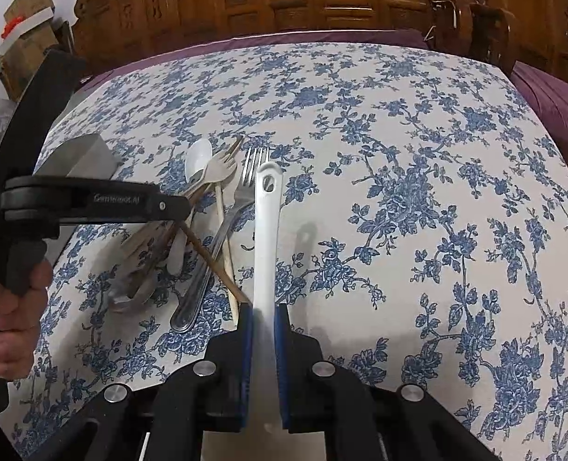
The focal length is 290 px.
Question: Estimate how far from the lens the white ladle located at (267, 226) is. Use millimetres. Format: JSON
Answer: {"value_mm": 143}

Question: What's the length of the vector from the spot at pixel (318, 361) to the white ladle located at (267, 226) (millimetres)? Format: JSON
Answer: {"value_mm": 74}

Question: What depth would a depth sensor at the camera report for the worktop located at (428, 123) (millimetres)? Format: JSON
Answer: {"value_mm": 291}

Question: What's the z-distance of the spot at pixel (375, 55) from the camera (millimetres)? Format: JSON
Answer: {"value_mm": 444}

